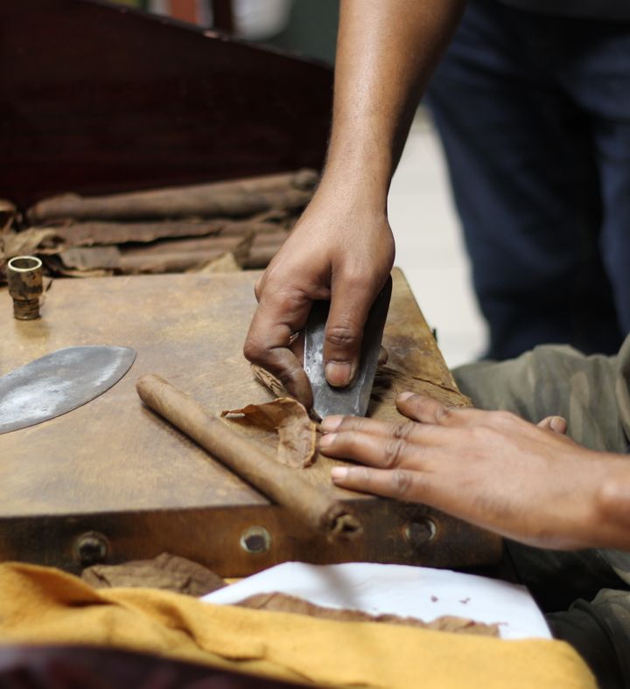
Question: The cigar at (249,461): how wide (mm)? Reply in plain English.
Answer: From the image, the width of the cigar at (249,461) is estimated at 20 mm.

Question: Could you tell me the width of the curved cigar knife at (367,365) (mm)? Reply in plain English.
Answer: The width of the curved cigar knife at (367,365) is 49 mm.

Question: depth of the tobacco leaf at (360,615)
[mm] Reply in plain English.
Answer: The tobacco leaf at (360,615) appears at a camera distance of 809 mm.

Question: Estimate, in the real 3D scene, the distance from the curved cigar knife at (367,365) to the tobacco leaf at (360,615). [mm] Reply in plain English.
Answer: A straight line from the curved cigar knife at (367,365) to the tobacco leaf at (360,615) would be 188 mm long.

